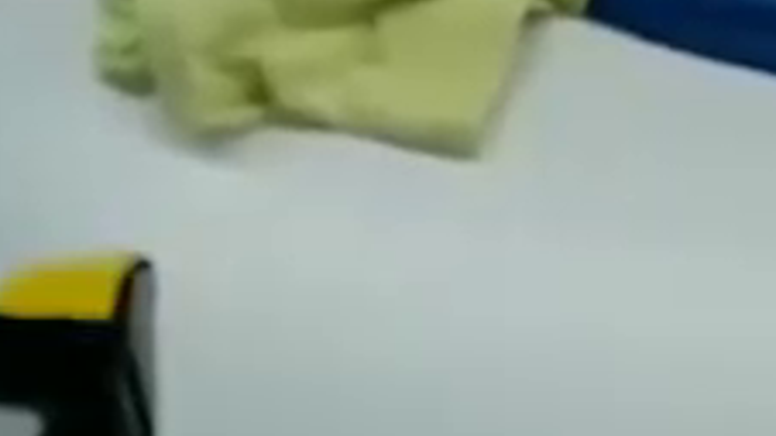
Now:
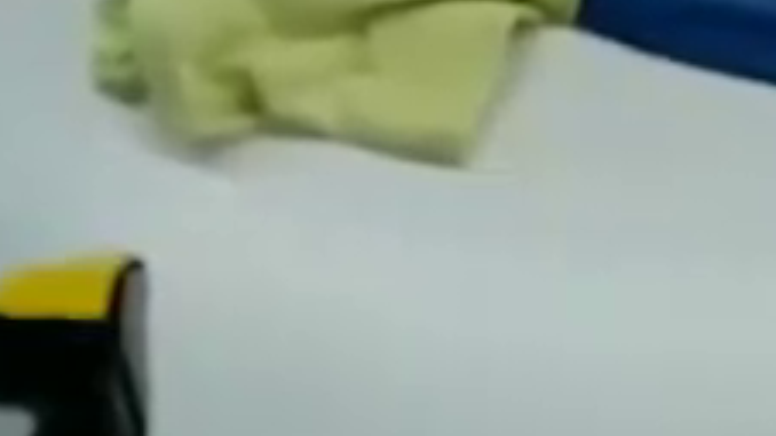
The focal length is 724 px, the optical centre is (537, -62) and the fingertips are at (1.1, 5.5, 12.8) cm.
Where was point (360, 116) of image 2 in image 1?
[369, 107]
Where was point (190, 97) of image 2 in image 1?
[198, 88]
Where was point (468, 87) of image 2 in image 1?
[478, 78]
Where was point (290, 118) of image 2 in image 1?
[298, 109]
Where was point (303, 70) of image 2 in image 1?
[312, 61]
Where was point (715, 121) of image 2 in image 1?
[722, 113]
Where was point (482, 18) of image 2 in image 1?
[491, 9]
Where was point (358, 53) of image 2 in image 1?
[367, 44]
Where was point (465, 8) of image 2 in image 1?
out of view
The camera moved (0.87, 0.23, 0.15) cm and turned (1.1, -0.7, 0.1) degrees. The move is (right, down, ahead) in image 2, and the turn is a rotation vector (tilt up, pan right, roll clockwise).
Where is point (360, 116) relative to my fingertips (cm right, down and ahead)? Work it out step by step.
Match in image 1: (369, 107)
Lens distortion: too large to triangulate
Depth by eye ≈ 31.6 cm
Right of the camera ≈ -8.0 cm
Down from the camera ≈ 8.1 cm
Offset = (right, down, depth) − fingertips = (-8.0, 8.1, 31.6) − (1.1, 5.5, 12.8) = (-9.1, 2.6, 18.8) cm
Is that point where the fingertips would close? no
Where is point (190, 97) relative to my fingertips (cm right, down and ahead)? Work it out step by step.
Match in image 1: (198, 88)
Lens distortion: too large to triangulate
Depth by eye ≈ 30.7 cm
Right of the camera ≈ -16.3 cm
Down from the camera ≈ 7.5 cm
Offset = (right, down, depth) − fingertips = (-16.3, 7.5, 30.7) − (1.1, 5.5, 12.8) = (-17.4, 2.0, 17.9) cm
Is that point where the fingertips would close? no
